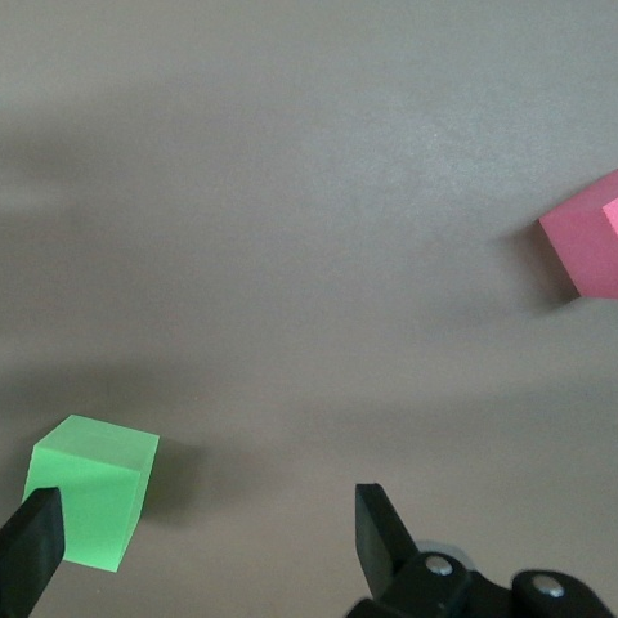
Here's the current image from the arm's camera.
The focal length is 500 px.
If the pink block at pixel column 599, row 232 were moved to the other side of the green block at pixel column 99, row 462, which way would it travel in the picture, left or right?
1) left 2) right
1)

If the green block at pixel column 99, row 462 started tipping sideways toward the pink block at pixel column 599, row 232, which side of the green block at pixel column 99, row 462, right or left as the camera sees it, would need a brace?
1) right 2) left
1)

